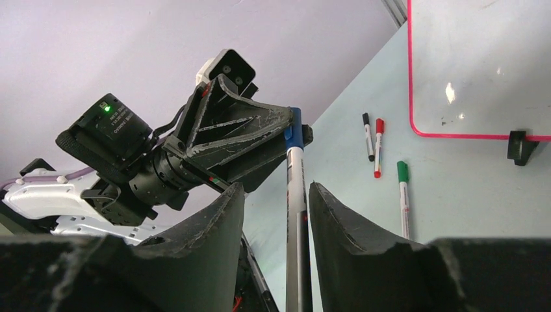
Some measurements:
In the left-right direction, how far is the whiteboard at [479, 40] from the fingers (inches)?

9.2 in right

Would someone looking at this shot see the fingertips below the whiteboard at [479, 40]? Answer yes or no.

Yes

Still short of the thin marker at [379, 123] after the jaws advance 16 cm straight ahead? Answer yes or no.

Yes

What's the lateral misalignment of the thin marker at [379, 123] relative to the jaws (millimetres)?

189 mm right

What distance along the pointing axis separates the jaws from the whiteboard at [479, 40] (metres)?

0.227 m

